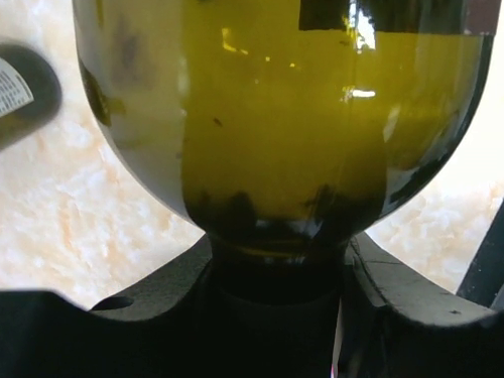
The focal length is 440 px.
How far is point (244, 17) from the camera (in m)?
0.06
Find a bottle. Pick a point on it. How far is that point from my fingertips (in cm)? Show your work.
Where the fingertips would meet: pixel (286, 221), depth ≈ 14.9 cm
Bottle: pixel (275, 74), depth ≈ 6.5 cm
Forward = object depth - fingertip depth = 6.5 - 14.9 = -8.4 cm
Right of the fingertips ≈ -0.2 cm
Down from the fingertips ≈ -3.3 cm
Straight-line distance = √(forward² + right² + down²) = √((-8.4)² + (-0.2)² + (-3.3)²) = 9.0 cm
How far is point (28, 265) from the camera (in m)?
0.48
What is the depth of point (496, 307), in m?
0.38
